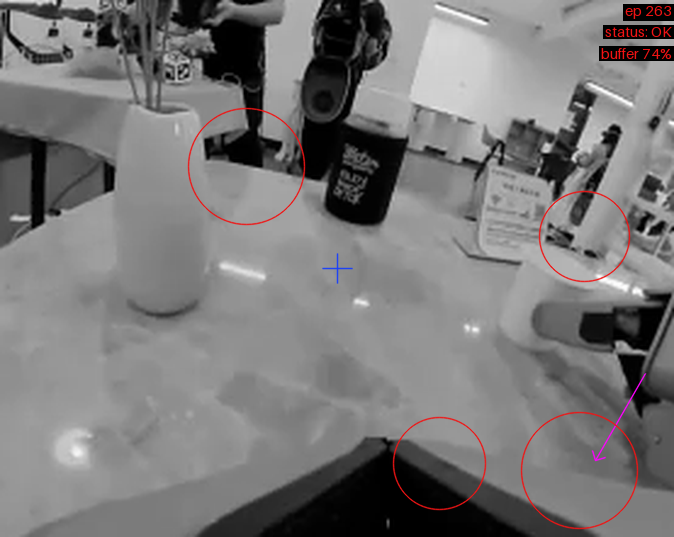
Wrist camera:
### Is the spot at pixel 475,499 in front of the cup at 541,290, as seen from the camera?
yes

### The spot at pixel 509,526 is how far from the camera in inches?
2.3 in

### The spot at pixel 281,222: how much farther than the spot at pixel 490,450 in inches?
8.4 in

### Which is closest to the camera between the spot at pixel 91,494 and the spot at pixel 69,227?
the spot at pixel 91,494

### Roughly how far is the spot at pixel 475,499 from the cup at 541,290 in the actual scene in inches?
9.3 in

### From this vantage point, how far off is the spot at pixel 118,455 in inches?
5.9 in

